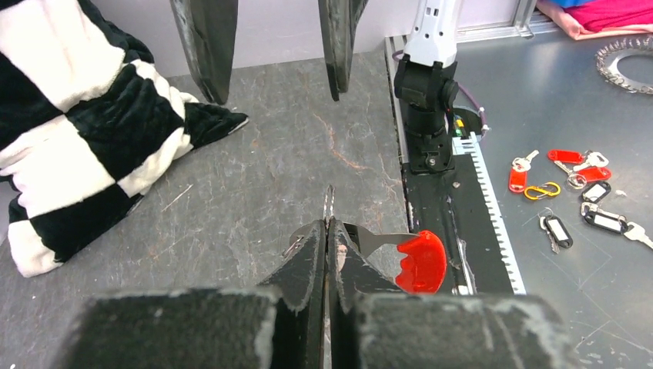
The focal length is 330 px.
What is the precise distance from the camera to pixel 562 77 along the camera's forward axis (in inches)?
24.30

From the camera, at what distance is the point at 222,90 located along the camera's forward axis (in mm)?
96

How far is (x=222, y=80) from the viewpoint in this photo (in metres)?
0.10

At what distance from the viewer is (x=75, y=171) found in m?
0.48

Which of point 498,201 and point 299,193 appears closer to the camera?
point 498,201

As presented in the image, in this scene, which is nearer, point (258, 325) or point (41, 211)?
point (258, 325)

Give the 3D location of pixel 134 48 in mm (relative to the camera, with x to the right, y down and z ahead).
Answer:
(-387, -269, 647)

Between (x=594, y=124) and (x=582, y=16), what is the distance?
279 mm

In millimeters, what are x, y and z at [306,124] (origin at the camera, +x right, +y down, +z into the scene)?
(-48, -119, 646)

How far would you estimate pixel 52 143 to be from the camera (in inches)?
18.80

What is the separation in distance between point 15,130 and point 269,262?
15.95 inches

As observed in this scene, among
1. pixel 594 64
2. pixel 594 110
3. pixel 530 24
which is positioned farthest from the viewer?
pixel 530 24

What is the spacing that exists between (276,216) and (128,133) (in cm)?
26.4

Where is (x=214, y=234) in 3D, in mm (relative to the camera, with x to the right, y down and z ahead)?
(-186, 78, 527)

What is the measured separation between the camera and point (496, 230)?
462 mm

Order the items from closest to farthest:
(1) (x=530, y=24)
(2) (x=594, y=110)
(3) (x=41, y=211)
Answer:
(3) (x=41, y=211) < (2) (x=594, y=110) < (1) (x=530, y=24)

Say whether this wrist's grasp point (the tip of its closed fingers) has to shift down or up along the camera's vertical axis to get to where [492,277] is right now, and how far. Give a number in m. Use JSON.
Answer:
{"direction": "down", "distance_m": 0.100}

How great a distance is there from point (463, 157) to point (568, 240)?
186 mm

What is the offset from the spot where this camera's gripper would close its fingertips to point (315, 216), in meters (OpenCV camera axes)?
(-0.024, 0.030, 0.371)

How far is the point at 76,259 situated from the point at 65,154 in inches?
7.03

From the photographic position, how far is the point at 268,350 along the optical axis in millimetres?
33

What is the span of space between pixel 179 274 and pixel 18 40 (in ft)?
1.27

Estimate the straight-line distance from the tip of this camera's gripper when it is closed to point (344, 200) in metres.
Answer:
0.38

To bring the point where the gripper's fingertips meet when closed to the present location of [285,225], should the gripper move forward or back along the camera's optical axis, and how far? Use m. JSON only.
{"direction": "forward", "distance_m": 0.369}

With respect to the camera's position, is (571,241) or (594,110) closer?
(571,241)

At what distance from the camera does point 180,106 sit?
603mm

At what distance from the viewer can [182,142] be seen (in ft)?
1.97
